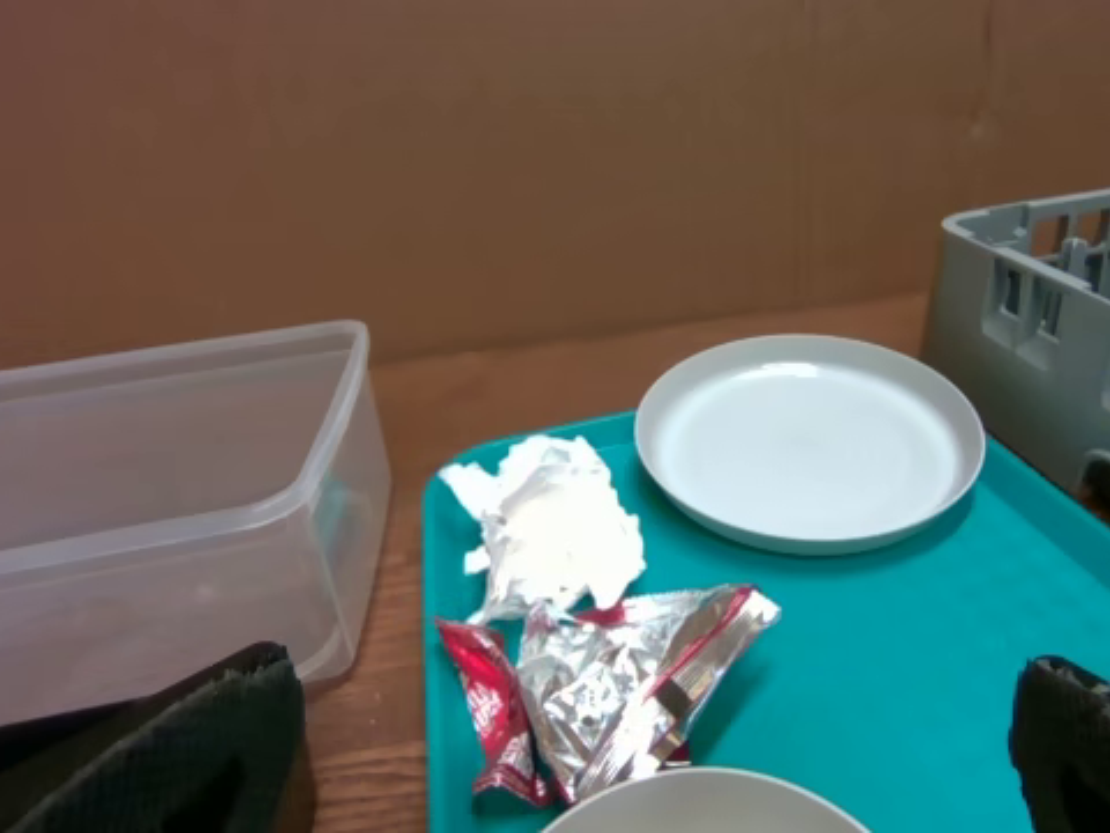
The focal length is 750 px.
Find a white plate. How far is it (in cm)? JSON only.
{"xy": [808, 438], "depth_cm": 44.8}
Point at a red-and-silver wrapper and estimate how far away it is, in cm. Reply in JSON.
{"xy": [623, 669], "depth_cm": 27.5}
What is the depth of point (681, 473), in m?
0.423
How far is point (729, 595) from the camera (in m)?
0.297
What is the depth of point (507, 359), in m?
0.597
